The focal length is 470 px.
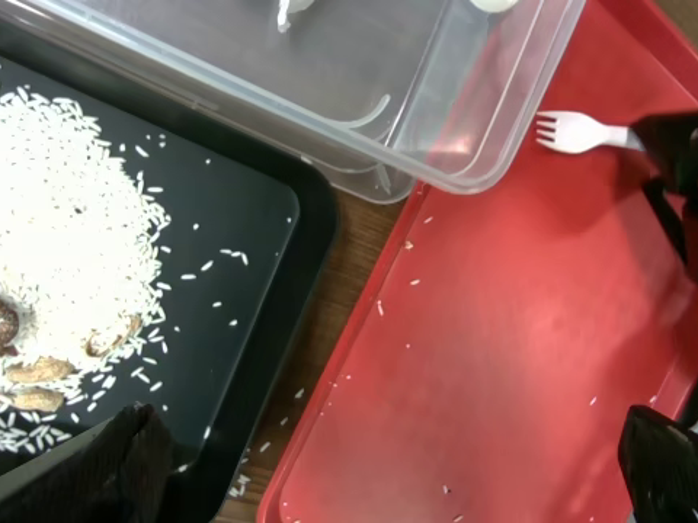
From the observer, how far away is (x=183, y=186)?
23.5 centimetres

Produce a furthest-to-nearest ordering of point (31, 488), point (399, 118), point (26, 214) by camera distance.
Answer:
point (399, 118), point (26, 214), point (31, 488)

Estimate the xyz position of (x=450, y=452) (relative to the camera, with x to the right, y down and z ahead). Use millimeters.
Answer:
(68, 128, 310)

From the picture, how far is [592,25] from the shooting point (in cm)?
28.4

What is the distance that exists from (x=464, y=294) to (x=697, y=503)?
226 mm

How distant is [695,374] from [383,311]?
0.934 feet

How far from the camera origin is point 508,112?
16.7cm

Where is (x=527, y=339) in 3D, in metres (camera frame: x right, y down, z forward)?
(0.122, 0.053, 0.313)

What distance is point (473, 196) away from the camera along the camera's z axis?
281mm

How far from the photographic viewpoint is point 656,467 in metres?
0.077

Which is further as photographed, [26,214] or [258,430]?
[258,430]

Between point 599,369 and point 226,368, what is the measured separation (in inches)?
10.55

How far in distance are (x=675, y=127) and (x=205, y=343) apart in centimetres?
28.7

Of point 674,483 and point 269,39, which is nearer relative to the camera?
point 674,483

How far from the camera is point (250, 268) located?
252 millimetres

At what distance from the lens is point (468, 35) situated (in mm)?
257

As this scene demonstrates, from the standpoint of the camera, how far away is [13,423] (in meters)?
0.232

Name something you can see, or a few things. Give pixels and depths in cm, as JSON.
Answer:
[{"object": "red tray", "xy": [512, 349], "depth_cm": 31.1}]
